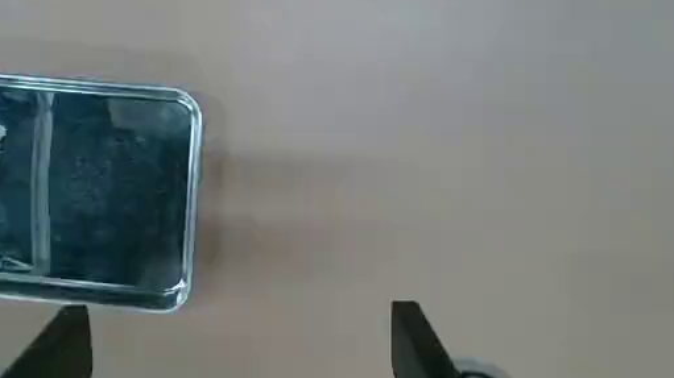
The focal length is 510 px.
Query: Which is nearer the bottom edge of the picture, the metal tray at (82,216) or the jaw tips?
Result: the jaw tips
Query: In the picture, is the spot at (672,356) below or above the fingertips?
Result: below
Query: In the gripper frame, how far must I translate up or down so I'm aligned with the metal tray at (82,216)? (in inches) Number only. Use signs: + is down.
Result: 2.5
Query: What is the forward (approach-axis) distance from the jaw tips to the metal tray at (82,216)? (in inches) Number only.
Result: 11.9
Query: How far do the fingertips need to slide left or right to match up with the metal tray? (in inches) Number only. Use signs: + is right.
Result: -6.6
